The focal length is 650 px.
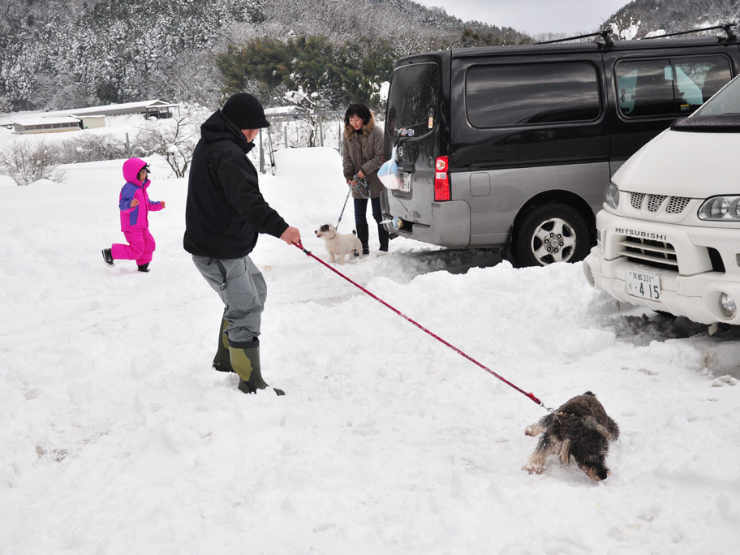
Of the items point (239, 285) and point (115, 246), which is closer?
point (239, 285)

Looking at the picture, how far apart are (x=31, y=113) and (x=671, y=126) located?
6076 cm

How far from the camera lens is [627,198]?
14.4 feet

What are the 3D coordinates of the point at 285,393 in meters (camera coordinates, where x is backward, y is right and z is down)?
(-4.12, -0.54, 0.74)

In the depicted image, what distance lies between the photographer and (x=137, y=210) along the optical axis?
25.6 ft

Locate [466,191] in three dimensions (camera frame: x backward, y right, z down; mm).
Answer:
(-6311, 943, -834)

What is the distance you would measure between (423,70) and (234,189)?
11.4ft

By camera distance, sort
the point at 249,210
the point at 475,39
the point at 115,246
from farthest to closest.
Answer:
the point at 475,39, the point at 115,246, the point at 249,210

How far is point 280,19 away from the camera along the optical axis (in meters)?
58.8

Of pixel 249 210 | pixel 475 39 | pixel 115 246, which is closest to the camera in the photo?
pixel 249 210

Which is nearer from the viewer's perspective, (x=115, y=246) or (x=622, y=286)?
(x=622, y=286)

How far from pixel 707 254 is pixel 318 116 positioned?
2011cm

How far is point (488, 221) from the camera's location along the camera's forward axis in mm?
6415

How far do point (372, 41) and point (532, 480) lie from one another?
38975mm

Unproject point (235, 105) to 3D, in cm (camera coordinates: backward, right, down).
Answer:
(-392, -81, -104)

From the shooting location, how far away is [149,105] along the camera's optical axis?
169 feet

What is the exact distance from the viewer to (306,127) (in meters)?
24.0

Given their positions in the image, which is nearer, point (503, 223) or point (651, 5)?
point (503, 223)

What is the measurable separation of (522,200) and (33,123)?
5179cm

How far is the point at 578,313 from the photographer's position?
16.8 ft

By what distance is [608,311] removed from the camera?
5118mm

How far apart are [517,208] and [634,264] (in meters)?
2.17

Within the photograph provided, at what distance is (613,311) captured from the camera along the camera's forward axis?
5110 millimetres
